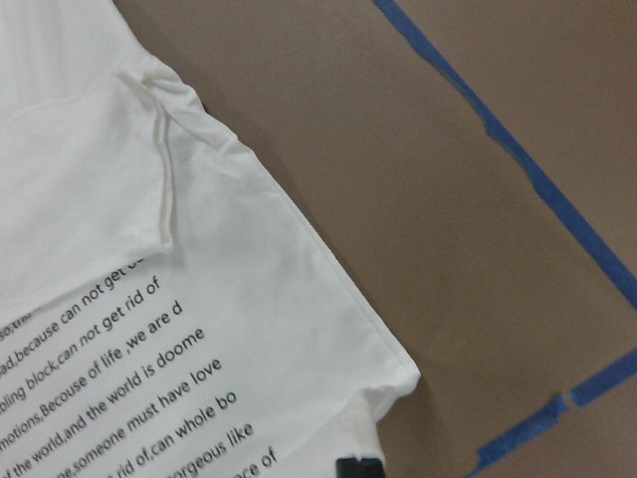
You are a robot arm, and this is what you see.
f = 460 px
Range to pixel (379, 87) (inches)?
Its depth is about 11.1 in.
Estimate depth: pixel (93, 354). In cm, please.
Its depth is about 32.0 cm.
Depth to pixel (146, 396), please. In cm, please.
Close to 30.7 cm.
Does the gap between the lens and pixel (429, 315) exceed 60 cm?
no
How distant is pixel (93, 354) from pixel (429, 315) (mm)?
Estimated: 231 mm.
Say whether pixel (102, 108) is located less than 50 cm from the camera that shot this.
yes
